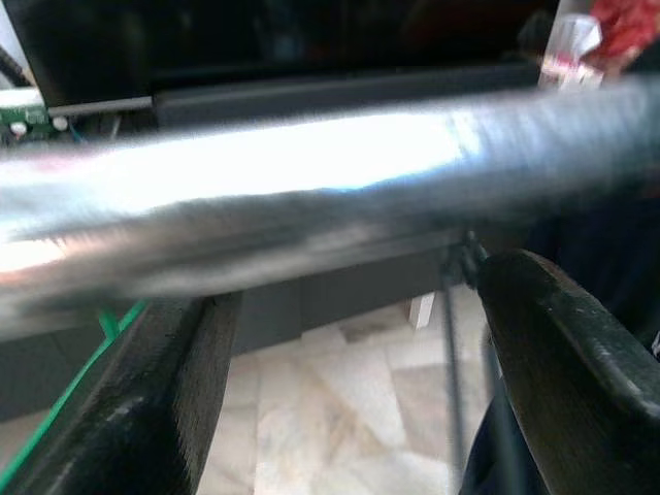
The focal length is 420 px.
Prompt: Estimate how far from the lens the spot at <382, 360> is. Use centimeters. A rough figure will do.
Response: The depth is 103cm.

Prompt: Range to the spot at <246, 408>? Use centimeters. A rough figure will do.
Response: Looks like 93cm.

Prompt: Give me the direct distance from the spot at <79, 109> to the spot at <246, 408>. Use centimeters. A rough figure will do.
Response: They're about 69cm apart.

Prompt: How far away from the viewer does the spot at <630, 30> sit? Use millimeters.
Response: Roughly 1035mm.

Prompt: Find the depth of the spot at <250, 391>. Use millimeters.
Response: 970mm from the camera.

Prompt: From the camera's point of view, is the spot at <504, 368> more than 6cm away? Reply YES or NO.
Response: YES

